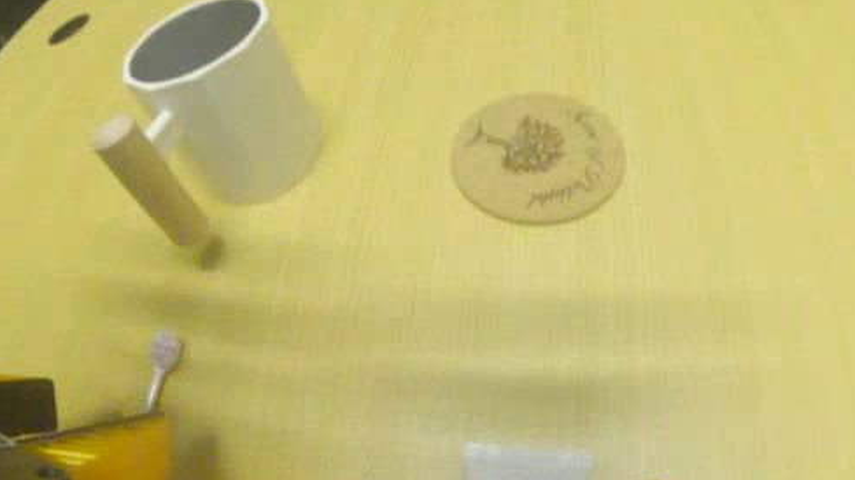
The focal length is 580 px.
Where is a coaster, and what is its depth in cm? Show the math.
Position in the image: (537, 141)
Endpoints: (452, 159), (624, 159)
Span in the image = 624 − 452 = 172 px
Real span ≈ 8.8 cm
Distance from the camera = focal length × real span / span in the image = 580 × 8.8 / 172 = 29.7 cm
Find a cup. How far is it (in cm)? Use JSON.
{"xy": [209, 76], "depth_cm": 19.9}
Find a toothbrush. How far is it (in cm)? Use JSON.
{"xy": [162, 342], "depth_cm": 23.6}
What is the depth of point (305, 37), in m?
0.369
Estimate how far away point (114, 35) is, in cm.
42.3
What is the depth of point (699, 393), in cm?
21.9
